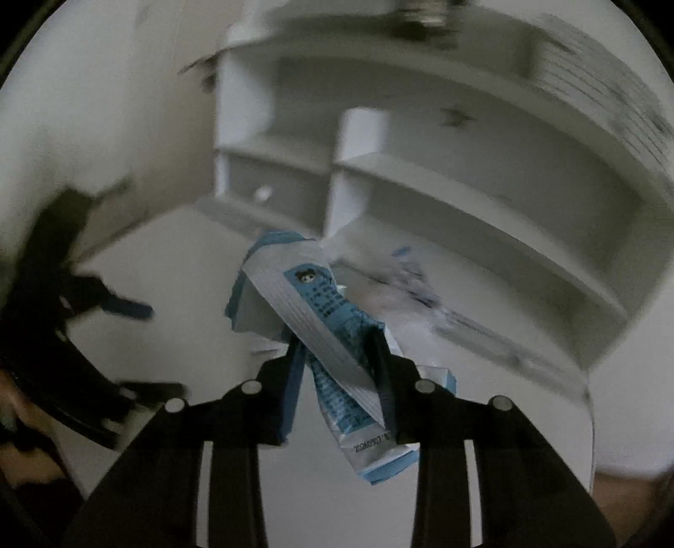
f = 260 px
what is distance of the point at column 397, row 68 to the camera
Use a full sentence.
The z-distance from the camera to the point at column 397, row 68 is 31.3 cm.
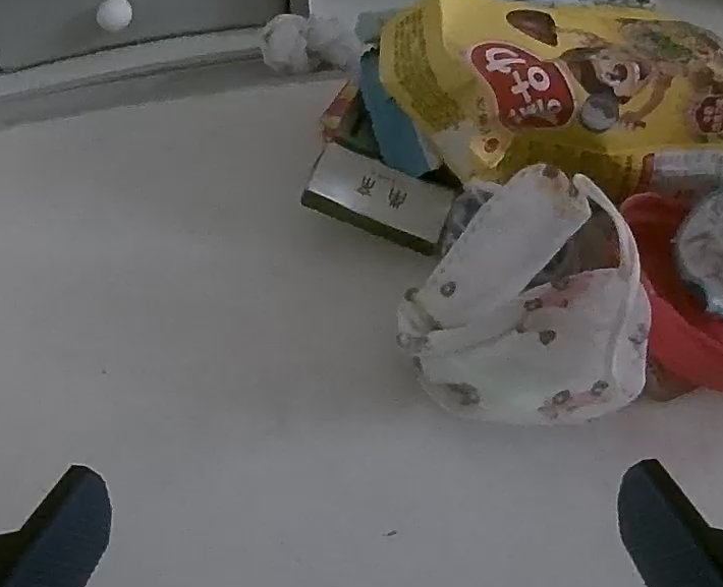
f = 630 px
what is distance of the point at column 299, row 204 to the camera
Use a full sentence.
The z-distance from the camera to the point at column 299, row 204 is 28.3 cm.
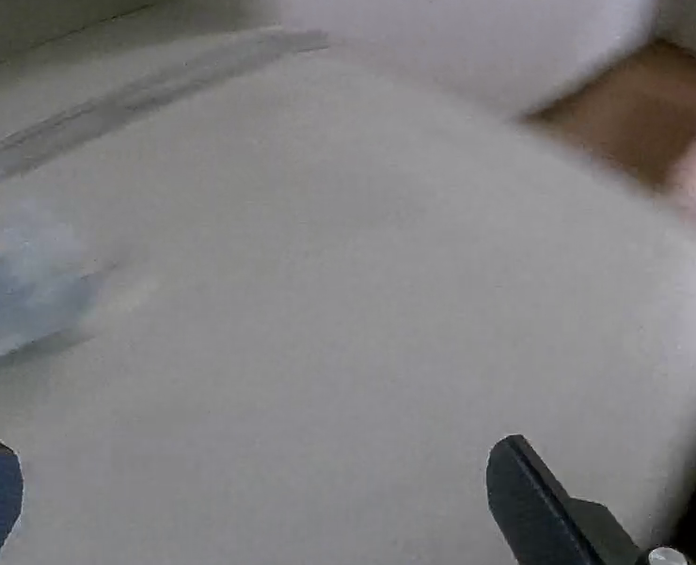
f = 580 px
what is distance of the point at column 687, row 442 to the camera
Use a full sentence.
The z-distance from the camera to the point at column 687, row 442 is 22.8 cm.
